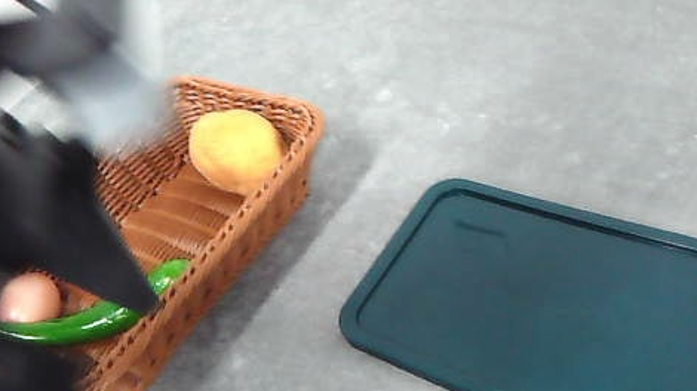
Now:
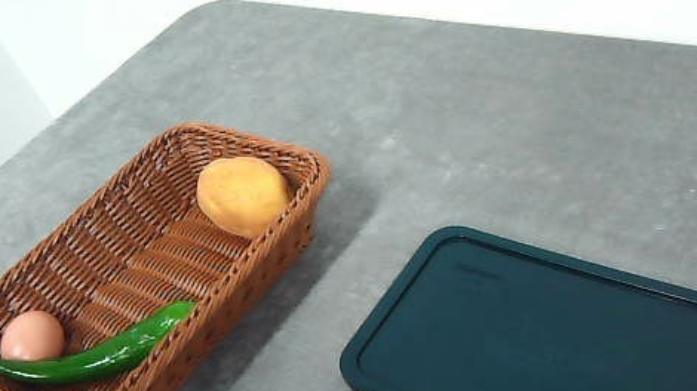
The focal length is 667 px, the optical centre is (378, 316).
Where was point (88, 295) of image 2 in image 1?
hidden
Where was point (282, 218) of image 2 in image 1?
[277, 173]
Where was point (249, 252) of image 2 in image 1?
[244, 208]
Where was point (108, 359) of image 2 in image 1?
[106, 319]
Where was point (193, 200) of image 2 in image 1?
[186, 157]
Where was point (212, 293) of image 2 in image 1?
[208, 251]
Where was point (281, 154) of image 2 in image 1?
[274, 107]
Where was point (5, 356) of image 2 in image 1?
[1, 318]
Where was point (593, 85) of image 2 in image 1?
[596, 29]
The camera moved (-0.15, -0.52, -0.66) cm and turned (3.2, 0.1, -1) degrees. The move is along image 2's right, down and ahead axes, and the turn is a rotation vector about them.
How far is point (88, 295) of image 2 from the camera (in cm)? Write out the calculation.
Same point in image 1: hidden, so can't triangulate
Depth by eye ≈ 57.1 cm
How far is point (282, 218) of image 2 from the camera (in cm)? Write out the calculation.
Same point in image 1: (277, 173)
Lens distortion: small
Without the rotation = (277, 173) rotated by (-3.2, -0.1, 1) degrees = (279, 210)
Disparity in y = 210 - 218 = -8 px, too small to triangulate
Depth by eye ≈ 49.8 cm
